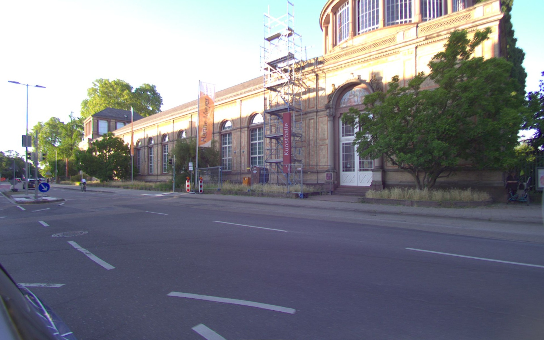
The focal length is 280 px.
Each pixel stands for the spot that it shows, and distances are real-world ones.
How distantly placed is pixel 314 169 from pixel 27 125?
2300cm

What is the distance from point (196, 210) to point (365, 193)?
1123cm

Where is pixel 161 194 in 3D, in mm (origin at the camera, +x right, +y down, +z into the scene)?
(-10605, 2482, 28299)

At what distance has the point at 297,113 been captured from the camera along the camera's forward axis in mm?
23047

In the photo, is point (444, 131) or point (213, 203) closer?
point (444, 131)

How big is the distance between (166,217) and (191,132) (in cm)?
2689

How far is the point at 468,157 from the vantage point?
44.4ft

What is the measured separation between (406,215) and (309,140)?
1185cm

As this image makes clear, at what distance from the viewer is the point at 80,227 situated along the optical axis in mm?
8801

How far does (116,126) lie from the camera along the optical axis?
73.3m

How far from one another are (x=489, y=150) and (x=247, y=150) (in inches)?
783

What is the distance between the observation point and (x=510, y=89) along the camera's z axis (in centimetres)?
1370

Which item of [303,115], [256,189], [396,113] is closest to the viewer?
[396,113]

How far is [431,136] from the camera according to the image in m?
12.9

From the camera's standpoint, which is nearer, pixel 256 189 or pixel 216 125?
pixel 256 189

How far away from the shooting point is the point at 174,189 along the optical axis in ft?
92.7

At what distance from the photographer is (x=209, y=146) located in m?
26.5

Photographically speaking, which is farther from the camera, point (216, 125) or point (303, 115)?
point (216, 125)

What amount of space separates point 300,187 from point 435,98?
10.2m

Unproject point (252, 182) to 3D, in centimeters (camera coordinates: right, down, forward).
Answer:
(-138, 117, 2595)

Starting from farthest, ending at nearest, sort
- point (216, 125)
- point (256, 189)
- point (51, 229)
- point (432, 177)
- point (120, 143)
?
1. point (120, 143)
2. point (216, 125)
3. point (256, 189)
4. point (432, 177)
5. point (51, 229)

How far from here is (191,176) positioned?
2904 cm

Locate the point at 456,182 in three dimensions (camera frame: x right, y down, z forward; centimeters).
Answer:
(1074, 72, 1611)
